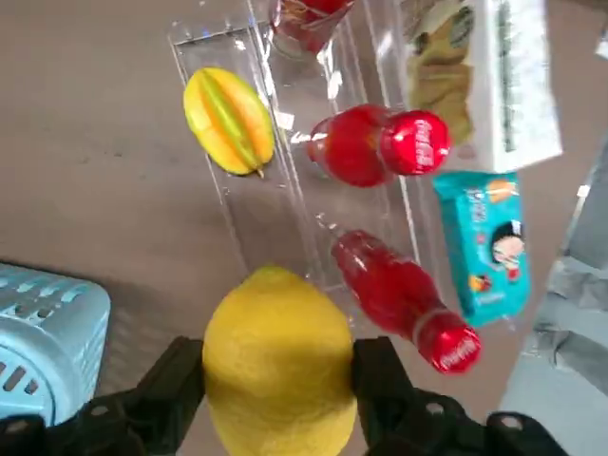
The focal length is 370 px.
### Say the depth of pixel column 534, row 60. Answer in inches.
around 6.5in

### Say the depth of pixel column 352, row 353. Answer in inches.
around 5.2in

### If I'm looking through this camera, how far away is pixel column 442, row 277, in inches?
around 11.6in

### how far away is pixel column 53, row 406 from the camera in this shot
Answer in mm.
around 242mm

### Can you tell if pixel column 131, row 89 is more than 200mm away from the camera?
yes

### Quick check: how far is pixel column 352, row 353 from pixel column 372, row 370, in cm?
around 1.8cm

